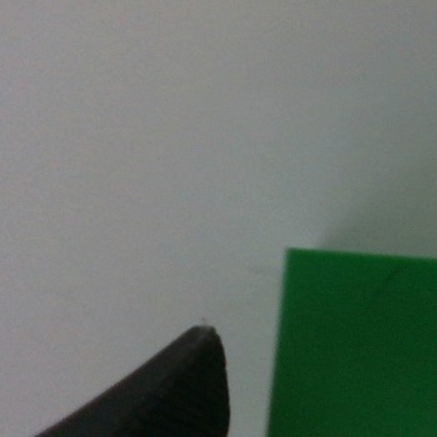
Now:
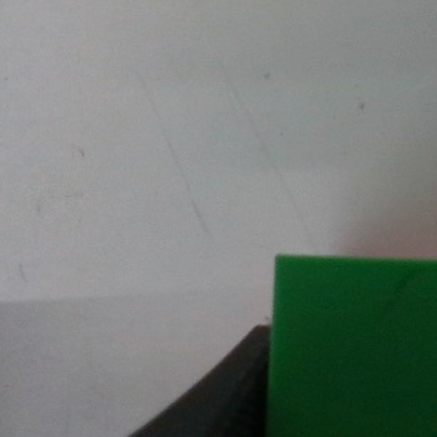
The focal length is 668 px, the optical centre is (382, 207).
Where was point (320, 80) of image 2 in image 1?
out of view
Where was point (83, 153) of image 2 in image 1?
out of view
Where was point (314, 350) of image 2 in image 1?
moved
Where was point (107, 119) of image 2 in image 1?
out of view
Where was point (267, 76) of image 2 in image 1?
out of view
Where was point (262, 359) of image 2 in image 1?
on the gripper
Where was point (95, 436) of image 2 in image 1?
out of view
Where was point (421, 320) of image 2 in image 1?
moved
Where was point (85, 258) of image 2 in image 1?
out of view
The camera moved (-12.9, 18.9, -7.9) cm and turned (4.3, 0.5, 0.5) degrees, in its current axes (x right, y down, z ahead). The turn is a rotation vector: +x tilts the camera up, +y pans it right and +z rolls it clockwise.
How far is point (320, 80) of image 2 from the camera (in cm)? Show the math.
Match in image 1: out of view, so can't triangulate
Depth ≈ 20.1 cm
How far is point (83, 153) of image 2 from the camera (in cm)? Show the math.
Match in image 1: out of view, so can't triangulate
Depth ≈ 19.1 cm
